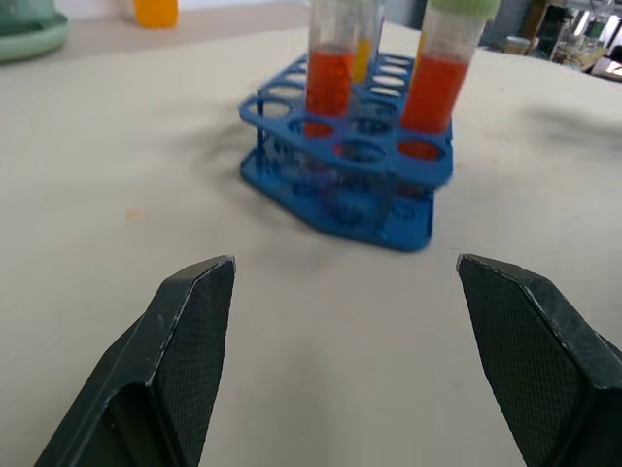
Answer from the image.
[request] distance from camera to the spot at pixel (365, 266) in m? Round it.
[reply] 0.20 meters
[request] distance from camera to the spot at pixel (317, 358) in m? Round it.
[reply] 0.15 meters
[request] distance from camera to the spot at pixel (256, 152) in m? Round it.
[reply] 0.27 meters
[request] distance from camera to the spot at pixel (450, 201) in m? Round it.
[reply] 0.26 meters
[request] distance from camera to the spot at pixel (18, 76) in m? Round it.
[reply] 0.38 meters
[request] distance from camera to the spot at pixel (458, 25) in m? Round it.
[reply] 0.19 meters
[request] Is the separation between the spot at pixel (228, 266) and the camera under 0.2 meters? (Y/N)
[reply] Y
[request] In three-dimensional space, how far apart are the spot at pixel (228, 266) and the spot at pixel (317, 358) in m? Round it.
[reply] 0.07 meters
